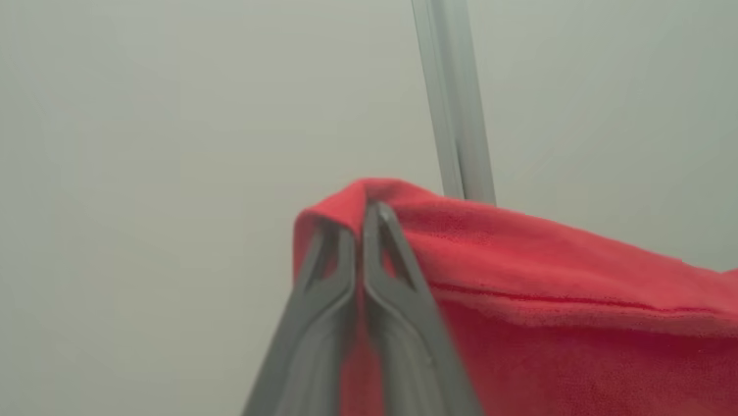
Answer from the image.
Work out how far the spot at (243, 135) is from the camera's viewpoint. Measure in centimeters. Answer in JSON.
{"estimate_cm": 47.2}
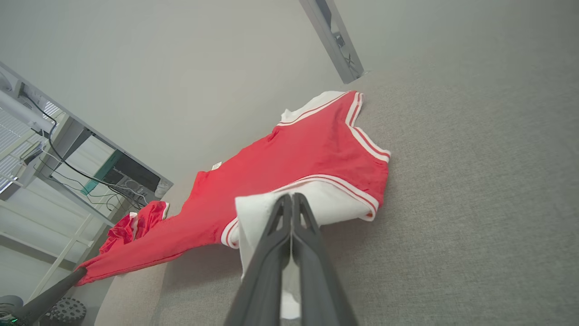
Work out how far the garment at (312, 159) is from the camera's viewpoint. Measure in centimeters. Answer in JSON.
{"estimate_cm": 26.7}
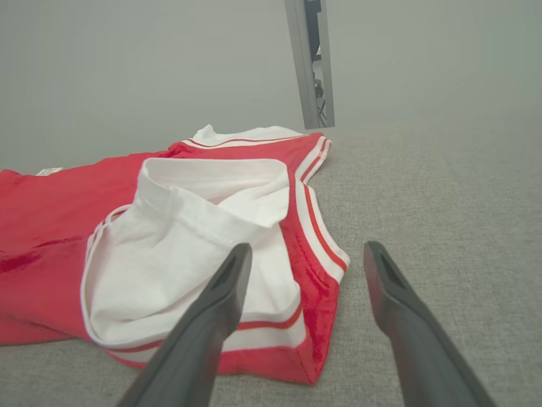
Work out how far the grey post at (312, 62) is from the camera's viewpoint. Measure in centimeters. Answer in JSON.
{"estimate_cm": 59.2}
